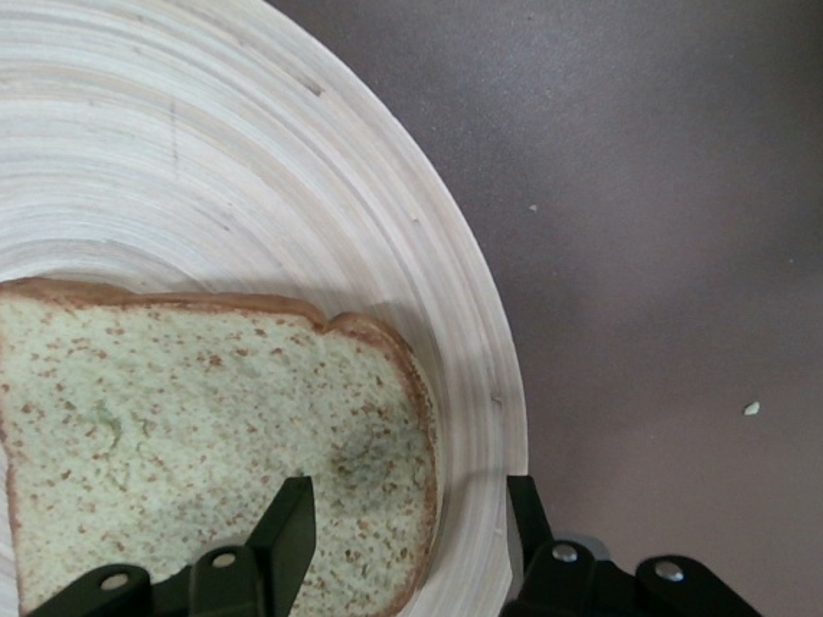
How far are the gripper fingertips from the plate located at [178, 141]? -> 12.5 centimetres
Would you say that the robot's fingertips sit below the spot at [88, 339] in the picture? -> yes
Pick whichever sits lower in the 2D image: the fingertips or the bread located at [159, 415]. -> the fingertips
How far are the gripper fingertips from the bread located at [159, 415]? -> 8.0 centimetres
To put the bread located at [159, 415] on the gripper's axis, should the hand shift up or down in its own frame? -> up
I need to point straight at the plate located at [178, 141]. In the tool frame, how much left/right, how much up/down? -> left: 6.7 centimetres and up: 10.5 centimetres
